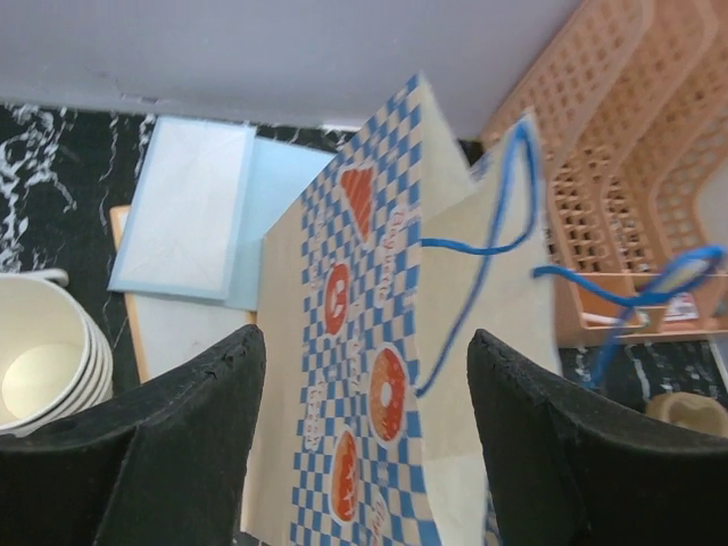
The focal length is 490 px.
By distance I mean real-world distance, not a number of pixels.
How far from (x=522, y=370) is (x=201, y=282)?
41.0cm

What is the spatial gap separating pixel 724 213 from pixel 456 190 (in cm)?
57.0

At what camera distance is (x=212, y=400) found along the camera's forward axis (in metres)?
0.101

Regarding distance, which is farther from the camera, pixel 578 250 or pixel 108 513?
pixel 578 250

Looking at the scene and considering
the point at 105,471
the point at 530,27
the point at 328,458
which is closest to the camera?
the point at 105,471

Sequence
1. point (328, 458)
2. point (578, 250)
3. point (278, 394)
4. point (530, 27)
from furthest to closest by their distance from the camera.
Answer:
point (578, 250) → point (530, 27) → point (278, 394) → point (328, 458)

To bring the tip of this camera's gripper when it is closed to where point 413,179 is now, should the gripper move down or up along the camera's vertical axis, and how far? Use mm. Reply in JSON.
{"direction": "up", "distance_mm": 67}

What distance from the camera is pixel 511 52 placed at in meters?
0.576

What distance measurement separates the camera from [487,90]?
0.630 m

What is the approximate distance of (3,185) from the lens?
47.3 centimetres

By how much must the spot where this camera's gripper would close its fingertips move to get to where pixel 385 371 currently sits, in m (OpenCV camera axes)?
(0.011, 0.031, 0.100)

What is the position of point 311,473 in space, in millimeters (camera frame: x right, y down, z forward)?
(-34, 130, 316)

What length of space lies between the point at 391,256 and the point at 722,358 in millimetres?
666

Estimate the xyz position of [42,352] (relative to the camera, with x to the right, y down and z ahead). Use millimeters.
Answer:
(-237, 58, 363)

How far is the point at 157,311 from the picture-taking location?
0.465 meters

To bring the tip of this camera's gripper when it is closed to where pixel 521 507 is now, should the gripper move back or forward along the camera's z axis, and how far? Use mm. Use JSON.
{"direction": "back", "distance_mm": 54}

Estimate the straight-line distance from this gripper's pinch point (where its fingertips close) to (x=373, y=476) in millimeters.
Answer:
129

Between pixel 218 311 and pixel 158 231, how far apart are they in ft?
0.325

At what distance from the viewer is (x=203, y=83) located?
548 millimetres

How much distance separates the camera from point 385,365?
0.821 ft

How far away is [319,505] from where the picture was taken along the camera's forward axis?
30.0 centimetres

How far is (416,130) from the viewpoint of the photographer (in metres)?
0.259

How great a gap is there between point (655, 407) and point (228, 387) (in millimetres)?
602

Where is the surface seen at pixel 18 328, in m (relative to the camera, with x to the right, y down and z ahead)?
(-0.230, 0.037, 0.327)

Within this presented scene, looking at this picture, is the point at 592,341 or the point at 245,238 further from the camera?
the point at 592,341

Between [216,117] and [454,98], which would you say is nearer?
[216,117]

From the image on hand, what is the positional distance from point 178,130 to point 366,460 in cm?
43.5
